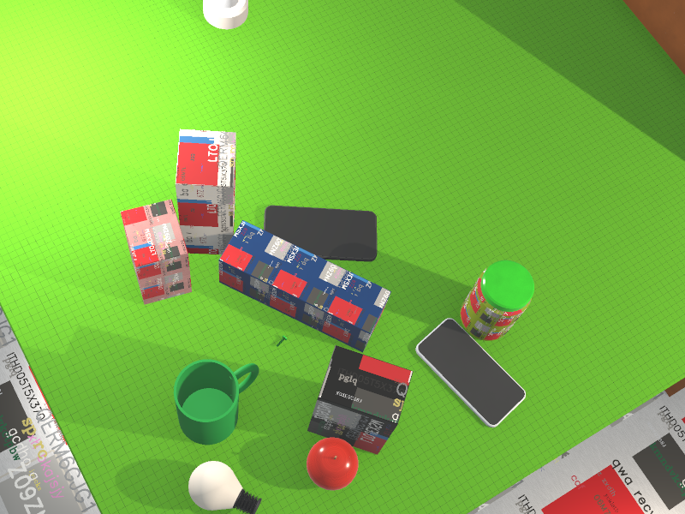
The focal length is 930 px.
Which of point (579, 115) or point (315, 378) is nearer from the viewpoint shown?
point (315, 378)

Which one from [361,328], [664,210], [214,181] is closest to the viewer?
[214,181]

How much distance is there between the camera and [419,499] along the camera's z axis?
3.783ft

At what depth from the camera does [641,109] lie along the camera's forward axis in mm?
1436

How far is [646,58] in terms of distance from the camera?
4.847 feet

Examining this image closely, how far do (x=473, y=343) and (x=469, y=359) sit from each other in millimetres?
23

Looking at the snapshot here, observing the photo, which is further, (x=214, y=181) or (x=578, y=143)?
(x=578, y=143)

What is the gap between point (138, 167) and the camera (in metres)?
1.298

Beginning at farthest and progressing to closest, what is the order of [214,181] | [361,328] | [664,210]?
[664,210] > [361,328] > [214,181]

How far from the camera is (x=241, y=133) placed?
133.9 centimetres

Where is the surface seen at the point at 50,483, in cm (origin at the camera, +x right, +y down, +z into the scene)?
(-53.6, 41.7, 171.4)

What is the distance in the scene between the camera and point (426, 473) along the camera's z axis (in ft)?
3.831

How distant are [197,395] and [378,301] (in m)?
0.257

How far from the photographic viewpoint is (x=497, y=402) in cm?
120.7

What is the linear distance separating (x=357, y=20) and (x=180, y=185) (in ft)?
1.665

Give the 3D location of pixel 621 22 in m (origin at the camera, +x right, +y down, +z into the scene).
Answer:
(0.449, -0.378, 1.502)

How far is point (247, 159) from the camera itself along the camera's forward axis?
132.2cm

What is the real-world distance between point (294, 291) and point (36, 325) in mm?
334

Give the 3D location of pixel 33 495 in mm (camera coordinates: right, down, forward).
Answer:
(-564, 436, 1702)

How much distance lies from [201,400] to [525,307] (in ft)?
1.383

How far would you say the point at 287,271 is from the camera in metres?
1.178

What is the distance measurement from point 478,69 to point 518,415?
1.776ft
